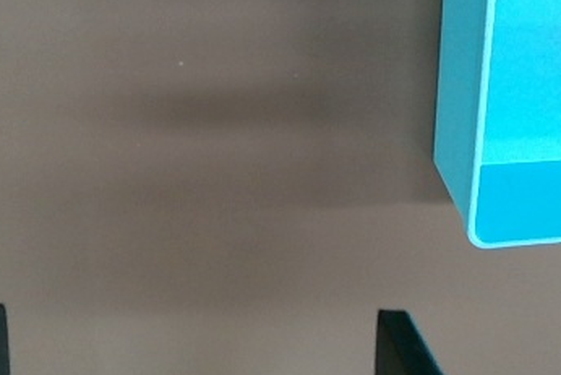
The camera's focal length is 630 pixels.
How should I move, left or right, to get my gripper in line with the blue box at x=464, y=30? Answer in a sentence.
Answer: For alignment with the blue box at x=464, y=30, the direction of travel is right.
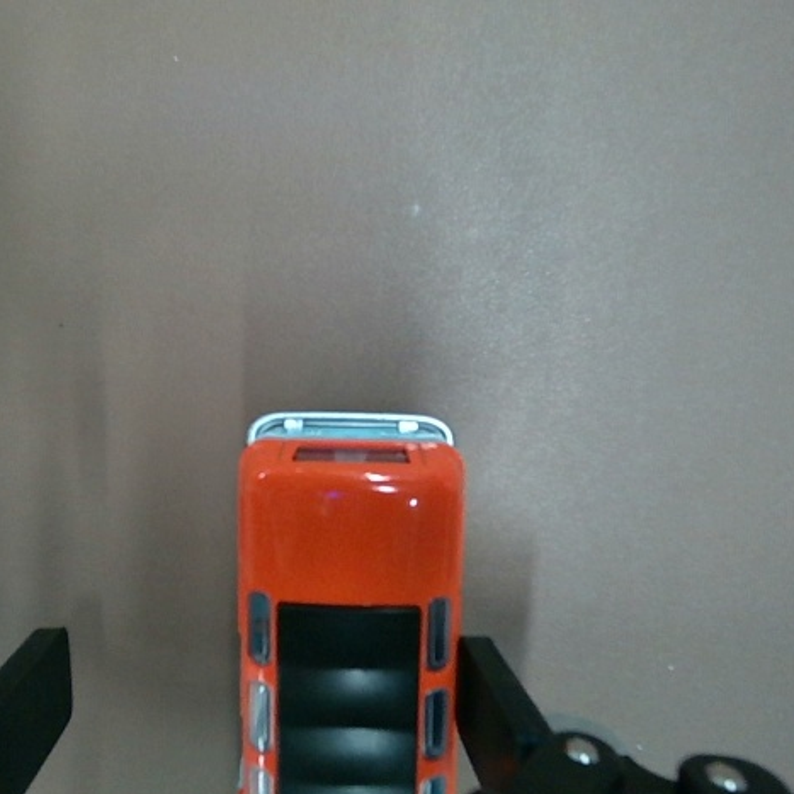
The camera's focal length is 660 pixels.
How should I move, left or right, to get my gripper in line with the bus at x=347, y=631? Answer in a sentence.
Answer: For alignment with the bus at x=347, y=631, the direction of travel is right.
